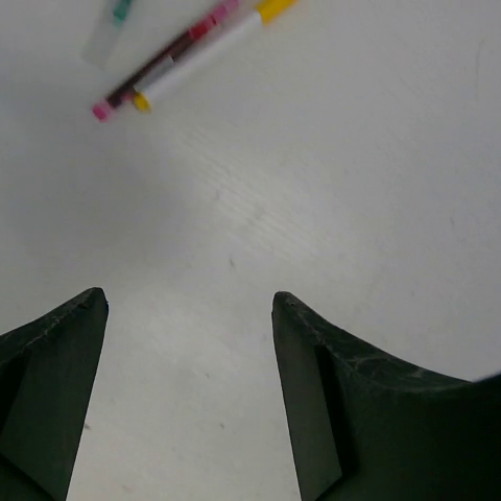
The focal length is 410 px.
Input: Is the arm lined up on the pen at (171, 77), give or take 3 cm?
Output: Yep
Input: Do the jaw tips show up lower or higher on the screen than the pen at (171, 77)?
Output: Lower
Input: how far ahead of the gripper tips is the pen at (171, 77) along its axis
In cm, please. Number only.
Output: 16.8
